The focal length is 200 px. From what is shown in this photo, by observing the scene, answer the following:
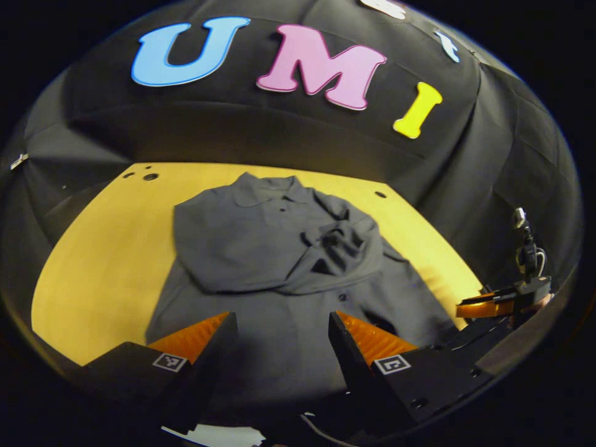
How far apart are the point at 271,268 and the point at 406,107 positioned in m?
0.77

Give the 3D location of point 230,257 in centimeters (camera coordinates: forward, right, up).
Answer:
(25.4, -9.1, -5.3)

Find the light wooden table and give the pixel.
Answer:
[100, 248]

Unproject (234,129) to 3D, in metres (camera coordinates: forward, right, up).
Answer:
(0.549, -0.198, 0.344)

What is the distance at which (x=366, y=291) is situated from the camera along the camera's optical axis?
284 mm

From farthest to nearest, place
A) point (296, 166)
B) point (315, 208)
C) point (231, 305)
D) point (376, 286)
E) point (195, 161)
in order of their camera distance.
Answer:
1. point (296, 166)
2. point (195, 161)
3. point (315, 208)
4. point (376, 286)
5. point (231, 305)

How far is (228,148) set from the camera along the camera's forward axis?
1.996ft

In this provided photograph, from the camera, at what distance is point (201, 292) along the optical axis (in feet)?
0.76

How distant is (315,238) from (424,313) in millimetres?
253

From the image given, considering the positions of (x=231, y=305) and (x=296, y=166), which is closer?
(x=231, y=305)

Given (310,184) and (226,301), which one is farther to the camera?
(310,184)

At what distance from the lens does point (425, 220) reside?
24.78 inches

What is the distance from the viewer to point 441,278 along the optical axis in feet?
1.23

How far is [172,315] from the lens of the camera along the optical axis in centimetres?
19.1

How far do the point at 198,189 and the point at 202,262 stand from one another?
1.059ft

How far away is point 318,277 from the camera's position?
27.6 centimetres

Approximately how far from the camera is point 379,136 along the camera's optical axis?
645mm

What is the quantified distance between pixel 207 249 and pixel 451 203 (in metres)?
1.02
